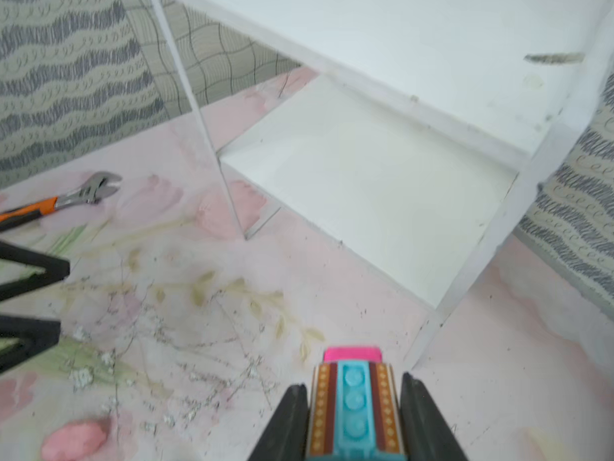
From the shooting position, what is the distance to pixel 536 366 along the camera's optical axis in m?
0.40

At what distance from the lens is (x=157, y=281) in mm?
496

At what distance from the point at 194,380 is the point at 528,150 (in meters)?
0.42

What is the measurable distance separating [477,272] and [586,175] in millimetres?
325

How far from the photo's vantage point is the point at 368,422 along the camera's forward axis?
0.08 metres

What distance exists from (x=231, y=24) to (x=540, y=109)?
193mm

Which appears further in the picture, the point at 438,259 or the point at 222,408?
the point at 222,408

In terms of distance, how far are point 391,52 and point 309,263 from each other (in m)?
0.35

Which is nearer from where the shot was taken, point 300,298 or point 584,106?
point 584,106

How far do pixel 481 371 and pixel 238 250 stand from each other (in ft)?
1.19

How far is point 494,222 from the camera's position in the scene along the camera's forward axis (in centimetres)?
16.9

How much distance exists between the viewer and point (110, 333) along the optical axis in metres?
0.46

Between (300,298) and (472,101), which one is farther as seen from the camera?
(300,298)

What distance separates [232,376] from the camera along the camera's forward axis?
0.42m

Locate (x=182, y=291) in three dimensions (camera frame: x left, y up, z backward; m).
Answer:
(0.164, -0.075, -0.485)

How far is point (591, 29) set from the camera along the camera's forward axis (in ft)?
0.63

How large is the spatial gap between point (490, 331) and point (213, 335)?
1.188 feet

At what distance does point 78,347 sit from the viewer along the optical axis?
457 millimetres

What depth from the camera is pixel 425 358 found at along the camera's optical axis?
417 mm

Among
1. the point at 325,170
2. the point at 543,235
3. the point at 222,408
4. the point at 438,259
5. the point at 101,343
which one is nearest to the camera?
the point at 438,259

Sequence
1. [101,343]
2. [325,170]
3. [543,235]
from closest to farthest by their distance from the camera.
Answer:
[325,170]
[101,343]
[543,235]

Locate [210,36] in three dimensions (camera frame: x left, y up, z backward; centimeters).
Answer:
(18.3, 35.2, -65.9)

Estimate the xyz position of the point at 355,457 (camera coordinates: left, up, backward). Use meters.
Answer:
(-0.011, -0.045, -0.074)
